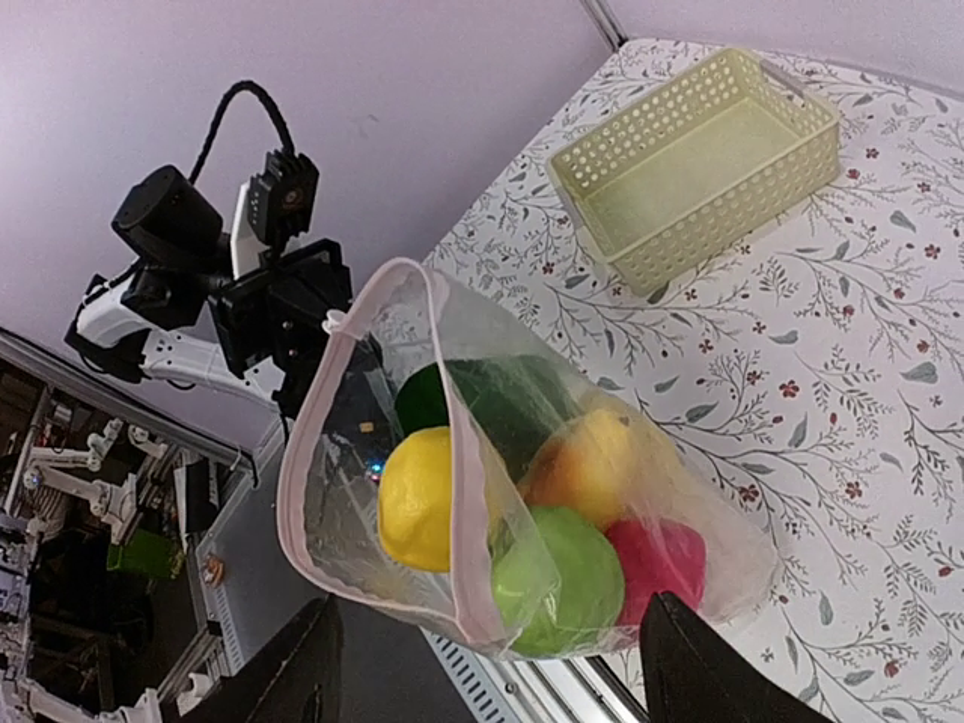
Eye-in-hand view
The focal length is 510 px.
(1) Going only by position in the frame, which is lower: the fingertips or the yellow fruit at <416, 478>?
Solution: In the frame, the fingertips appear lower than the yellow fruit at <416, 478>.
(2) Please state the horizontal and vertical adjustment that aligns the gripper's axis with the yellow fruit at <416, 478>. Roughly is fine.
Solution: It's 3 cm left and 6 cm down in the gripper's frame.
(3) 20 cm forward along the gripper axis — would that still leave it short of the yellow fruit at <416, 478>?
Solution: No
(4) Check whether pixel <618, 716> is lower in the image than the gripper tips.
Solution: Yes.
